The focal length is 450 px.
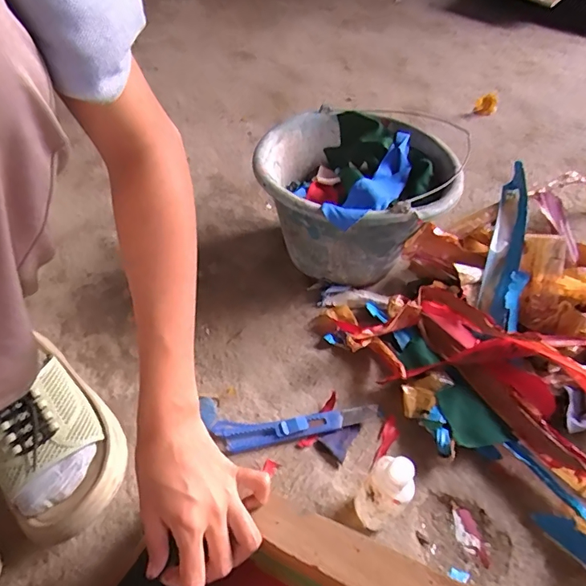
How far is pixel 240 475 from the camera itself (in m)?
0.365

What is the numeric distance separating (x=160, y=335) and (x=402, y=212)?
291 mm

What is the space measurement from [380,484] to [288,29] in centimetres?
117.5

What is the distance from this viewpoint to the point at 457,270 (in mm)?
582

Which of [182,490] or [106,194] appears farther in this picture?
[106,194]

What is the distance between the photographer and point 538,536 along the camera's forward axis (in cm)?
43.3

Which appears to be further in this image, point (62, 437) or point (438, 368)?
point (438, 368)

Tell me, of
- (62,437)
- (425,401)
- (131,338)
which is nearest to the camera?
(62,437)

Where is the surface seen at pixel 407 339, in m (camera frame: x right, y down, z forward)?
(0.141, 0.057, 0.559)

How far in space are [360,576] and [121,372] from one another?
1.094ft

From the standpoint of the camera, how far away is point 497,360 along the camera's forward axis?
1.705ft

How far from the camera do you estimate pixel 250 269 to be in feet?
2.174

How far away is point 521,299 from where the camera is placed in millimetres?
563

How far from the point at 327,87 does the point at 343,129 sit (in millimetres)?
354

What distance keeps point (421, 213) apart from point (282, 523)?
0.337 m

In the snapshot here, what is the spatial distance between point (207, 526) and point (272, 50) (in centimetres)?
108.7

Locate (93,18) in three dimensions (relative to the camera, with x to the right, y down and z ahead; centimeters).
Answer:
(-10.1, -13.9, 23.0)

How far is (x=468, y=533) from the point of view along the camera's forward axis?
0.440m

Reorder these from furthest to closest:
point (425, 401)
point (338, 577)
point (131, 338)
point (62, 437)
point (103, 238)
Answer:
point (103, 238) → point (131, 338) → point (425, 401) → point (62, 437) → point (338, 577)

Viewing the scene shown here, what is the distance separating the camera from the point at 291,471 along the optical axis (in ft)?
1.495

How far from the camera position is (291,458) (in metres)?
0.466

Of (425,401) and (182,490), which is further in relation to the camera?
(425,401)

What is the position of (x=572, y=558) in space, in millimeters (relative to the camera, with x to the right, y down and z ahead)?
(260, 247, 422)
